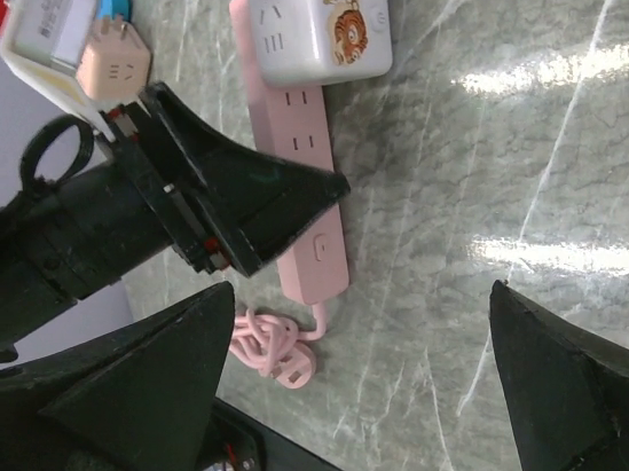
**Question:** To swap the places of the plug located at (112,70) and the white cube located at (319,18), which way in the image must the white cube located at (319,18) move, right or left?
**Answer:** left

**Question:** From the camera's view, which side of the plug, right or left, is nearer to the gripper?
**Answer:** right

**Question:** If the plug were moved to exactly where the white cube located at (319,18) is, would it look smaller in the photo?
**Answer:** no

